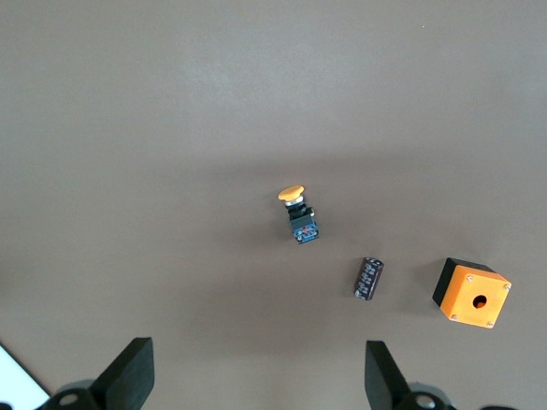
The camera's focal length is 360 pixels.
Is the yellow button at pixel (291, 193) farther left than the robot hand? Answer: no
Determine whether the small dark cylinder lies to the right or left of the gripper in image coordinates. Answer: right
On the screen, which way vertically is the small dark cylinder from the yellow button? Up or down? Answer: down
